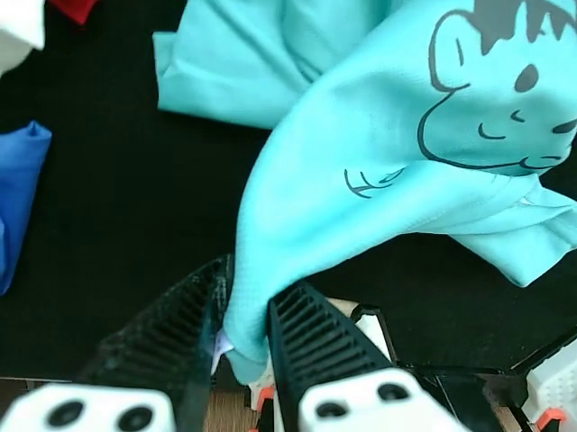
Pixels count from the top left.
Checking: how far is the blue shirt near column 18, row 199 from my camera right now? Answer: 235 millimetres
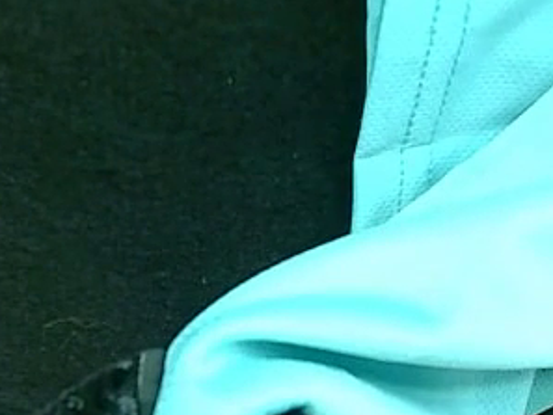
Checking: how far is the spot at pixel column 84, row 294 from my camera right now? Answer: 197 millimetres
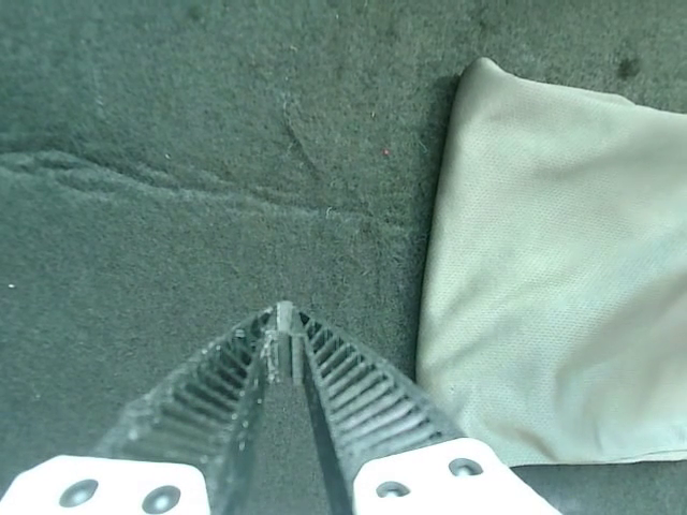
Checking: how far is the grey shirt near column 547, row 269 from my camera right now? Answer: 204 millimetres
